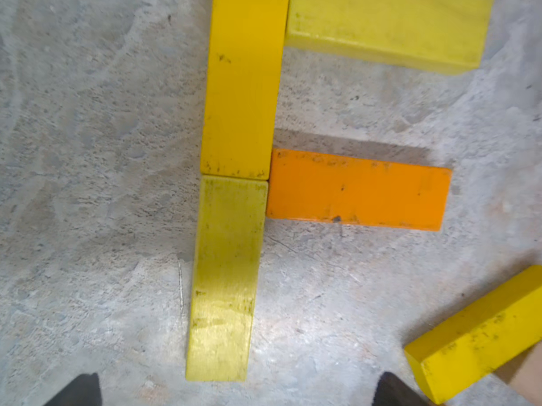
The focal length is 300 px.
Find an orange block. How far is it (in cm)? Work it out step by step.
Location: (327, 188)
Edge pixels: (355, 223), (362, 159)
Apparent size = sqrt((362 - 355)^2 + (223 - 159)^2) = 64 px
True size: about 2.7 cm
Depth = focal length * true size / apparent size = 300 * 2.7 / 64 = 12.7 cm
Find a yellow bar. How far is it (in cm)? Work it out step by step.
Location: (229, 238)
Edge pixels: (214, 380), (235, 178)
Apparent size = sqrt((235 - 214)^2 + (380 - 178)^2) = 203 px
True size: about 8.5 cm
Depth = focal length * true size / apparent size = 300 * 8.5 / 203 = 12.6 cm
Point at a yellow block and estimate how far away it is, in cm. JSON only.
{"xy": [369, 12], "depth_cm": 11.9}
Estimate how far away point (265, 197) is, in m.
0.125
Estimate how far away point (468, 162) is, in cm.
15.0
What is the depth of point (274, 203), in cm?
12.8
